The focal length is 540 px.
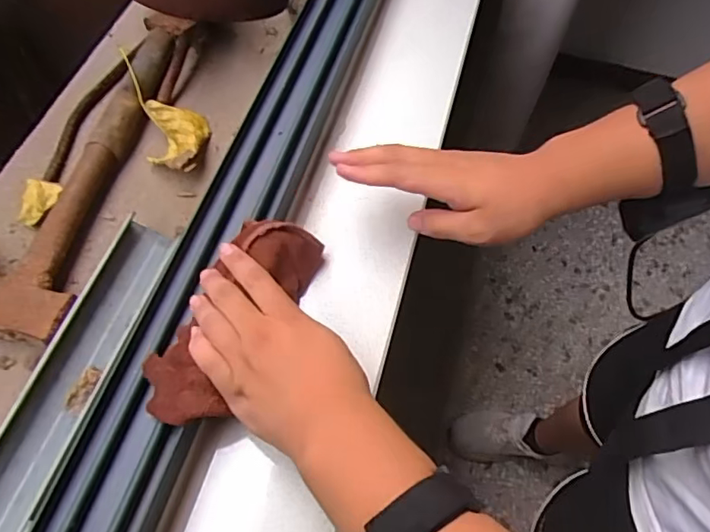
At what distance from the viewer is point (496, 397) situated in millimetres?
1300

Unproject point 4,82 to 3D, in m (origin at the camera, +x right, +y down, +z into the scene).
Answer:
(-1.346, -0.704, 2.088)

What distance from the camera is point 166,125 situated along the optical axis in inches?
21.12

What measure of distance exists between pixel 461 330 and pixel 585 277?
1.237ft

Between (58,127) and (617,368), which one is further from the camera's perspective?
(617,368)

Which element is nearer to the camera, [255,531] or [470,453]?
[255,531]

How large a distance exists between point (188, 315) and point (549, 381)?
1.13 m

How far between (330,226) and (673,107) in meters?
0.27

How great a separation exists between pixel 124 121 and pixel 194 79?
10.3 centimetres

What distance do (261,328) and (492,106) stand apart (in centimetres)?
79.0

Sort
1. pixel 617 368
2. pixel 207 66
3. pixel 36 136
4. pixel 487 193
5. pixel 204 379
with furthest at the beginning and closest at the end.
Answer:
pixel 617 368
pixel 207 66
pixel 36 136
pixel 487 193
pixel 204 379

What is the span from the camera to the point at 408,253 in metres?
0.47

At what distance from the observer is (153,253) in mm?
474

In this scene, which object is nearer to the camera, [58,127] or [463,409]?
[58,127]

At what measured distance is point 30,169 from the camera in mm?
530

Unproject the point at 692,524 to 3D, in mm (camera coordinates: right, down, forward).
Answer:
(251, 192, 404)

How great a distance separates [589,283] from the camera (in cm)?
144.5

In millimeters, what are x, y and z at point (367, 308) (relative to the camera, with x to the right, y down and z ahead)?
(10, 34, 441)

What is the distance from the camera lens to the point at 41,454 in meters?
0.39

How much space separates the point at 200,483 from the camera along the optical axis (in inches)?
14.46

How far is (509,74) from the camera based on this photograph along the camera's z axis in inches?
38.01

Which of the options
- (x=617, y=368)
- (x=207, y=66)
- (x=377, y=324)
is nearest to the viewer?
(x=377, y=324)

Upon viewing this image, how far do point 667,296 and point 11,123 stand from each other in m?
2.41
